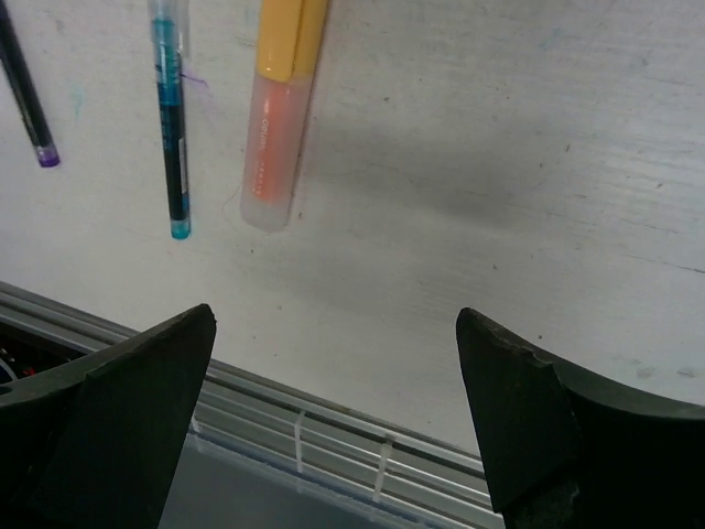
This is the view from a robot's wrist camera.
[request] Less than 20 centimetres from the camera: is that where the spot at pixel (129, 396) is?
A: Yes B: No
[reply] A
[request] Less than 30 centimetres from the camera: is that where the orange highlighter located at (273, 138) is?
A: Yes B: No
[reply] A
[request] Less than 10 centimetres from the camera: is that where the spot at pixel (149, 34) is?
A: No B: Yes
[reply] A
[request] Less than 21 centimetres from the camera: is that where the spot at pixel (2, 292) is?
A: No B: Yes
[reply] A
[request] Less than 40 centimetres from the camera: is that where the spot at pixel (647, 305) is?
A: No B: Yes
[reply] B
